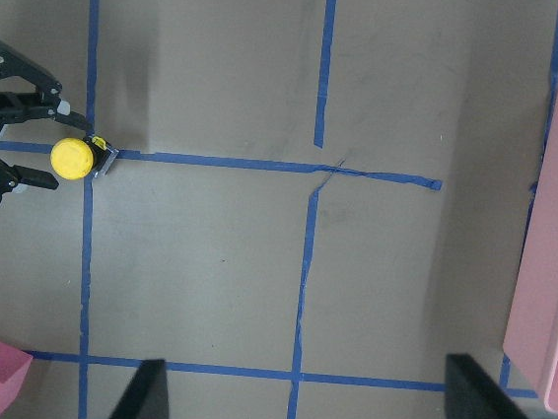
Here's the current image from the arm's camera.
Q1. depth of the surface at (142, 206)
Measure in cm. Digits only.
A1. 49.3

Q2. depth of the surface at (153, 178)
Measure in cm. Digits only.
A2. 48.9

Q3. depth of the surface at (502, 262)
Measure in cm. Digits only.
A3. 50.6

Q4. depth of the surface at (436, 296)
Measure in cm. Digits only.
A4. 51.2

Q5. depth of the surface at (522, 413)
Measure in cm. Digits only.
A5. 11.5

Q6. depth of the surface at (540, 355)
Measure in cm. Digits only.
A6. 44.3

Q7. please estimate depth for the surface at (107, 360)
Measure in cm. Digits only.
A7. 52.1

